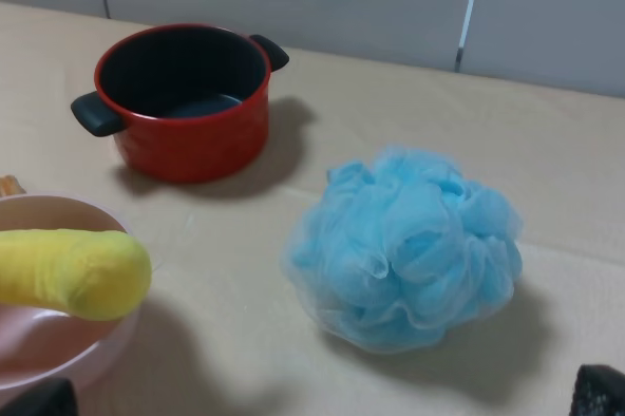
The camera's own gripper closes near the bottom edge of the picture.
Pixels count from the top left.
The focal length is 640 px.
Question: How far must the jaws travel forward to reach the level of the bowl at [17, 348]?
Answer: 282 millimeters

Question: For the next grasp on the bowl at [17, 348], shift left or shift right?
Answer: left

